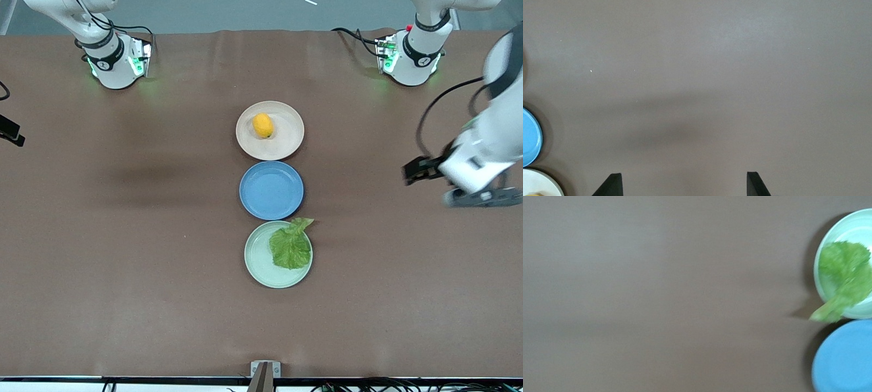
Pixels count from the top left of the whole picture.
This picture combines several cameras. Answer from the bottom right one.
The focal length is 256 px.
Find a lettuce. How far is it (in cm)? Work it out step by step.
Location: (848, 274)
Edges: (839, 319), (851, 242)
Size in pixels = √((851 − 839)² + (319 − 242)²) = 78 px
Actual size ≈ 14.2 cm
Depth = focal length × actual size / size in pixels = 256 × 14.2 / 78 = 46.6 cm
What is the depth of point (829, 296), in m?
0.487
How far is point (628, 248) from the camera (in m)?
0.457
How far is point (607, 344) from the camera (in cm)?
49.5
